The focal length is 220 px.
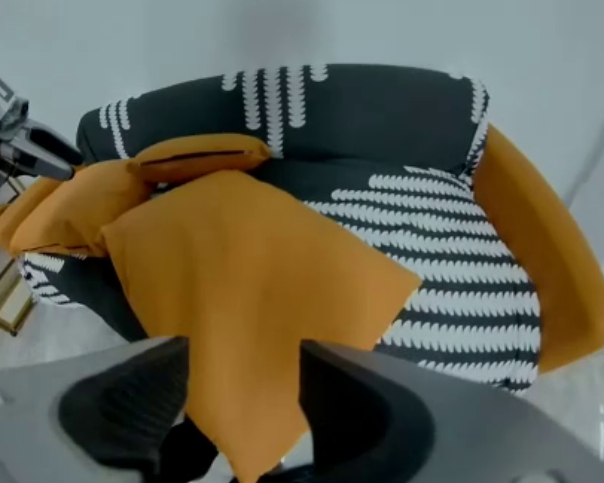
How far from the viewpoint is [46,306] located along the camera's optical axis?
0.67 metres

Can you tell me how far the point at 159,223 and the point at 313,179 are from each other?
42.0cm

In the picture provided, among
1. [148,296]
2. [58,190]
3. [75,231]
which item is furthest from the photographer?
[58,190]

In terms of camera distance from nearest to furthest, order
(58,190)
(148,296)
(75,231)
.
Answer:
(148,296), (75,231), (58,190)

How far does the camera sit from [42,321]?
0.63 m

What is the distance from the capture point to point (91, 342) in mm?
628

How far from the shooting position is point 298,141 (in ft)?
2.10

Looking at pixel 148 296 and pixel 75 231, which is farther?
pixel 75 231

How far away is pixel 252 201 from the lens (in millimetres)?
391

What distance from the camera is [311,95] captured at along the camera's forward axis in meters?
0.56

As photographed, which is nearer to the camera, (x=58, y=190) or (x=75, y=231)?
(x=75, y=231)

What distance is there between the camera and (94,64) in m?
0.48

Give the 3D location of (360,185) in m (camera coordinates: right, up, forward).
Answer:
(0.161, 0.150, 0.607)

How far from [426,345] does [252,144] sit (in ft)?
1.82

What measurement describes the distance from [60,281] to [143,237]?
472 mm

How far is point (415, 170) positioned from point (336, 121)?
0.26 m

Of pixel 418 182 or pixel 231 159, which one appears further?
pixel 418 182

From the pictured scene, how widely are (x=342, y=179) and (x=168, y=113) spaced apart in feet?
2.02

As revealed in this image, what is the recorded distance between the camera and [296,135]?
630 millimetres

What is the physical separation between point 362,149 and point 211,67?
0.54 metres

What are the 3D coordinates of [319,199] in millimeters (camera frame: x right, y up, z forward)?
(45, 104, 570)

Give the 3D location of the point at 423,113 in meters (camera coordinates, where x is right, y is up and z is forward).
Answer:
(0.352, 0.342, 0.562)

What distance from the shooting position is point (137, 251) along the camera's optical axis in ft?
1.04
